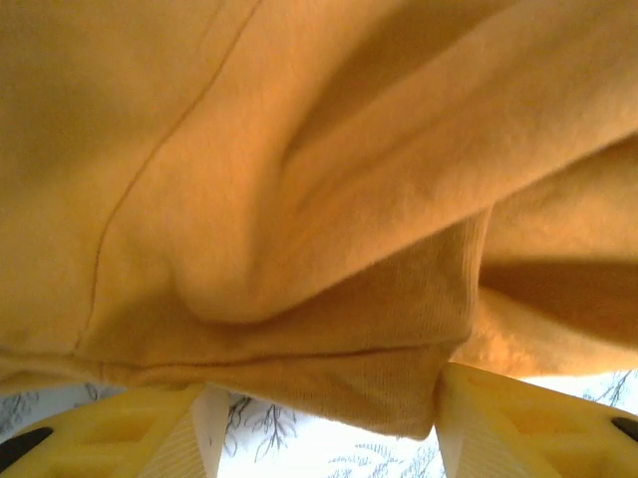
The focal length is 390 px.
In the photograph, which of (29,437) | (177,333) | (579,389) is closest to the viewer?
(29,437)

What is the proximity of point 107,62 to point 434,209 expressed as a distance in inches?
2.94

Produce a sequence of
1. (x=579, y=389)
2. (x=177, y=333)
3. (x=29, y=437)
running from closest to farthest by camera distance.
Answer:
(x=29, y=437) → (x=177, y=333) → (x=579, y=389)

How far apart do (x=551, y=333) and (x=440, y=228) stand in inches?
1.75

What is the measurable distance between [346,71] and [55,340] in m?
0.082

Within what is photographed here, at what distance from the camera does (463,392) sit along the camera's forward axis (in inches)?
2.94

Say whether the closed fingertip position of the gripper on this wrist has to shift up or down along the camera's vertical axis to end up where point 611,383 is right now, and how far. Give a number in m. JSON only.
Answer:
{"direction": "down", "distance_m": 0.024}

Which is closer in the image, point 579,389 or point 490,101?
point 490,101

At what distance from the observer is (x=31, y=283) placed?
0.077 metres

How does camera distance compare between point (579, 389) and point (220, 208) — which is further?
point (579, 389)

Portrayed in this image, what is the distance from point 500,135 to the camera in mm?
71

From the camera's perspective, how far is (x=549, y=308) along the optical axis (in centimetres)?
9.4

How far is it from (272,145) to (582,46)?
63 mm

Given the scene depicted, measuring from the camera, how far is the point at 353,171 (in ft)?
0.253

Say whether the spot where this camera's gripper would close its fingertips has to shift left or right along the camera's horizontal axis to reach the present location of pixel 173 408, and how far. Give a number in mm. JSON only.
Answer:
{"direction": "left", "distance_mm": 29}

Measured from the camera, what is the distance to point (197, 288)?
0.261ft

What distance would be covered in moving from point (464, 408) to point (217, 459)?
0.181ft

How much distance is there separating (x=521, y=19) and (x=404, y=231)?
45 millimetres

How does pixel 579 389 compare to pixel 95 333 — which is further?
pixel 579 389

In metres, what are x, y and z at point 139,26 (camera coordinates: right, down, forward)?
(-0.039, -0.045, 0.082)

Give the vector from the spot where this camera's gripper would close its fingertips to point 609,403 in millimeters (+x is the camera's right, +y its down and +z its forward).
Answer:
(113, 31, 60)

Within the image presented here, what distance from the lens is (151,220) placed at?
8.9 cm

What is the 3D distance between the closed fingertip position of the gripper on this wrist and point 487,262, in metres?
0.048

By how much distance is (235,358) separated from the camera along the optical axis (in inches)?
3.22

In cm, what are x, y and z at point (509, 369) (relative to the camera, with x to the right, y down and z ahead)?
(4.7, 3.3, 9.6)

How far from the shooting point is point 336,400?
81 mm

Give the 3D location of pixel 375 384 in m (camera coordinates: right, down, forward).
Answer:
(0.011, 0.030, 0.080)
